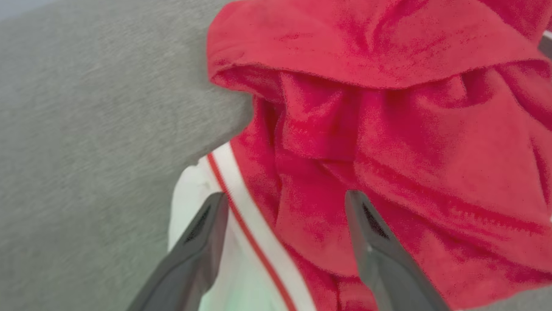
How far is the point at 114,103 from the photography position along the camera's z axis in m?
0.206

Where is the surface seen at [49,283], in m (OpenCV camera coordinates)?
(-0.127, 0.072, 0.169)

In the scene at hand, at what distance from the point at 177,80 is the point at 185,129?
0.129 feet

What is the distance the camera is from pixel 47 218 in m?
0.180

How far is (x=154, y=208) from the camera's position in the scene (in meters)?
0.183

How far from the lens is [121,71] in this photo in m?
0.215

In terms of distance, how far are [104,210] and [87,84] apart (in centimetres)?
9.1

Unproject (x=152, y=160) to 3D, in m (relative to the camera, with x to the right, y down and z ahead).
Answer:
(-0.078, 0.003, 0.192)

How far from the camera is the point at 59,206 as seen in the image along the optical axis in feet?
0.598

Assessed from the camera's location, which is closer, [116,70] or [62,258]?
[62,258]

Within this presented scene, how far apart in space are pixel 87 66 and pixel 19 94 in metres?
0.048

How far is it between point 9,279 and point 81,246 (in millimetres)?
42

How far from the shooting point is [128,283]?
0.170 meters

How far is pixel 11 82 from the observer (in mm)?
212

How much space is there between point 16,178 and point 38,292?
7.1cm

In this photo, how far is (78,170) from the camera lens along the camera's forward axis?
0.190 metres

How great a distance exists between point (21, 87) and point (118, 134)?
0.084 meters

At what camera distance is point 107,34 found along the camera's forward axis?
0.745 ft

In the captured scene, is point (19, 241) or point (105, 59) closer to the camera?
point (19, 241)

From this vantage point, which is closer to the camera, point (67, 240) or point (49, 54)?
point (67, 240)

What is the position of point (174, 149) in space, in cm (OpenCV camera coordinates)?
(-6.5, -0.4, 19.5)
